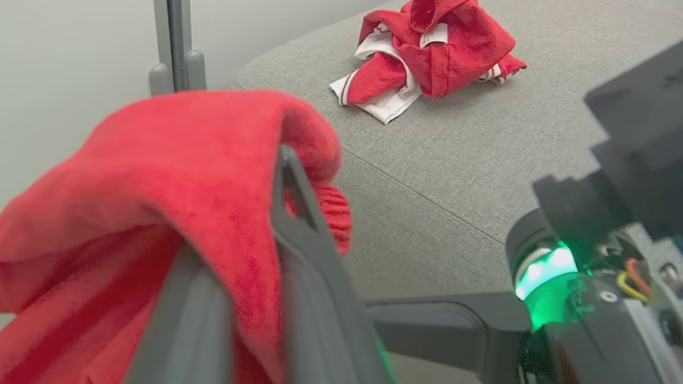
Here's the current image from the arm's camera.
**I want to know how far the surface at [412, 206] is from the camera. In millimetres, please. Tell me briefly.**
Approximately 433 mm.

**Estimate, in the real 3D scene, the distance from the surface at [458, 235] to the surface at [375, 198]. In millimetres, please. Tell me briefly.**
Straight line: 78 mm.

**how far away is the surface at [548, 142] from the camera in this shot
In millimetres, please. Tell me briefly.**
Close to 462 mm.

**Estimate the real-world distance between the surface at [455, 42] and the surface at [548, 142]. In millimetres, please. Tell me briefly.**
Somewhere around 126 mm.

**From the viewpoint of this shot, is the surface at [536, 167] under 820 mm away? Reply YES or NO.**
YES.

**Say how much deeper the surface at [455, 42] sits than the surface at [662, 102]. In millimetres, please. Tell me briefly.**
Just about 367 mm.

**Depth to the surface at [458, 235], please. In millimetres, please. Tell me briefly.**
Close to 415 mm.

